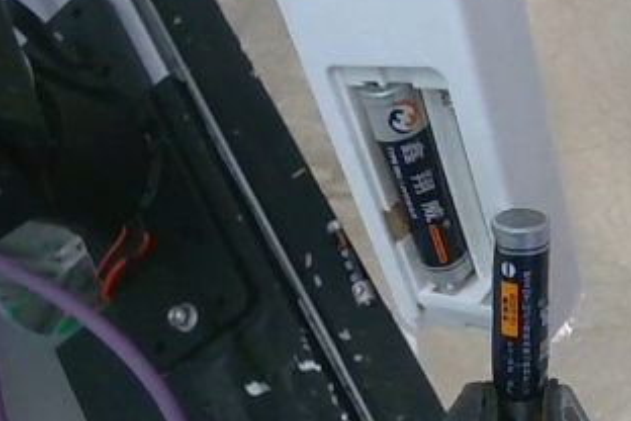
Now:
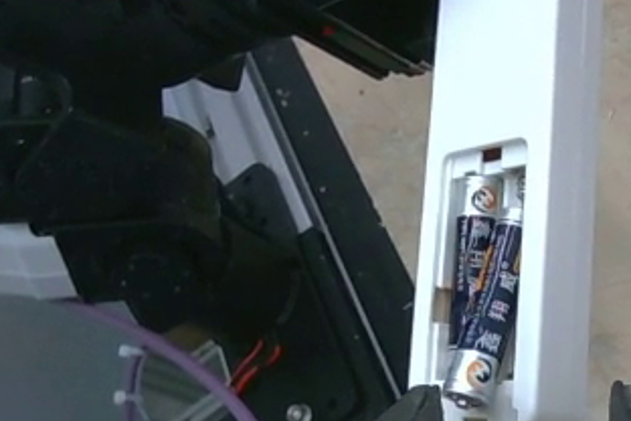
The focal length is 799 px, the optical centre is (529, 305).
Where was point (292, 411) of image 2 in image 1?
[174, 314]
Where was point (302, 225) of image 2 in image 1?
[156, 74]
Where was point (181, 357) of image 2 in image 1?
[22, 275]
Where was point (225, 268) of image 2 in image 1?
[56, 157]
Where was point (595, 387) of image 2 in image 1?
hidden
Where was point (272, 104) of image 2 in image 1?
out of view
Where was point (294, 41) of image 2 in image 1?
out of view
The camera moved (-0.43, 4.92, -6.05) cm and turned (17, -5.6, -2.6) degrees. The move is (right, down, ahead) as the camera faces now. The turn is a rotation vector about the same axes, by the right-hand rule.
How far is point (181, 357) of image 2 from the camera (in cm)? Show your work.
In image 1: (22, 275)
Lens distortion: too large to triangulate
Estimated depth ≈ 37.8 cm
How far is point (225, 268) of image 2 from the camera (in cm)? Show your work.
In image 1: (56, 157)
Lens distortion: too large to triangulate
Estimated depth ≈ 39.7 cm
